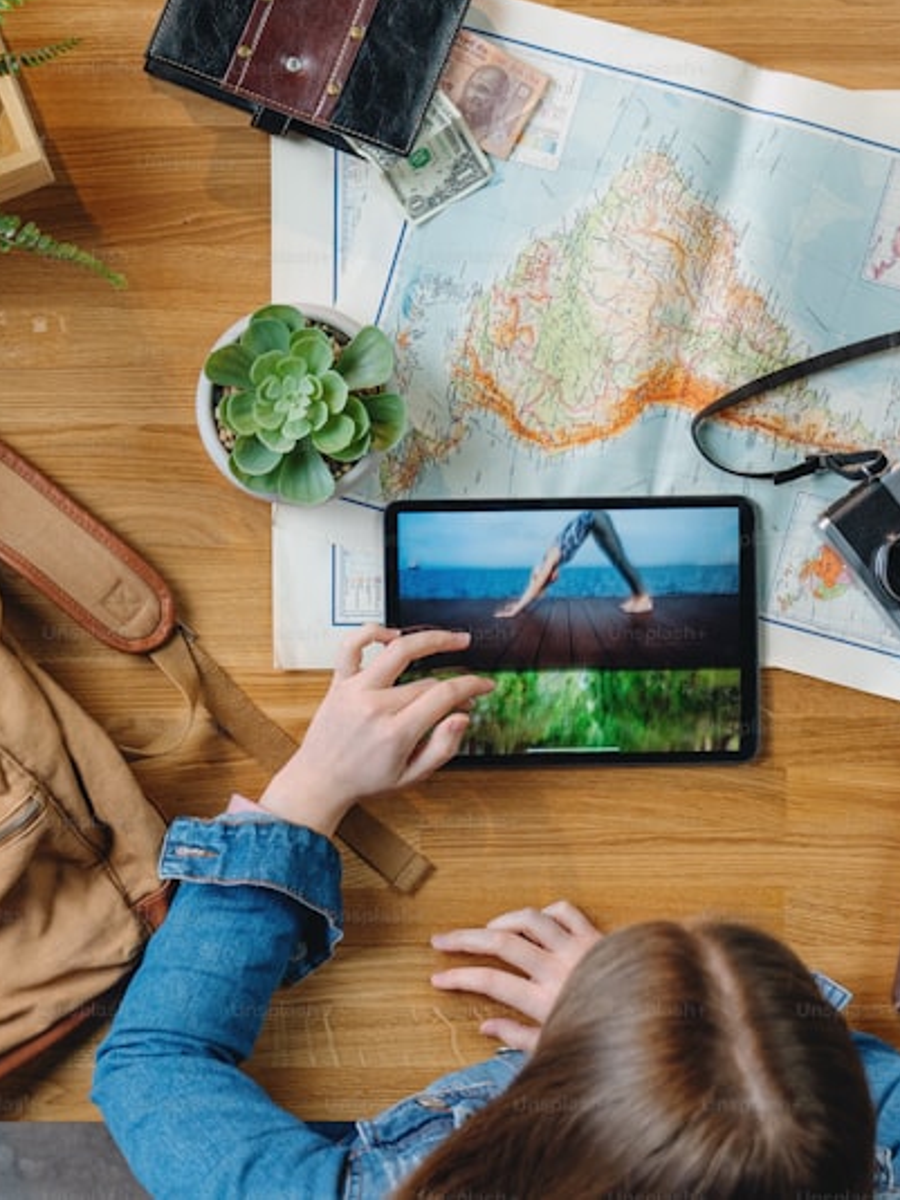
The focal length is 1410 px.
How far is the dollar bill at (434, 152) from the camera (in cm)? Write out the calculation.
Endpoints: (382, 183), (470, 131)
Physical span ≈ 9.1 cm
Apparent span = √((470 − 382)² + (183 − 131)²) = 102 px
Depth = focal length × physical span ÷ apparent span = 1410 × 9.1 ÷ 102 = 125.8 cm
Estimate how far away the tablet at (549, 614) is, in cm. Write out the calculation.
Endpoints: (385, 623), (760, 623)
Physical span ≈ 33.7 cm
Apparent span = 760 − 385 = 375 px
Depth = focal length × physical span ÷ apparent span = 1410 × 33.7 ÷ 375 = 126.7 cm
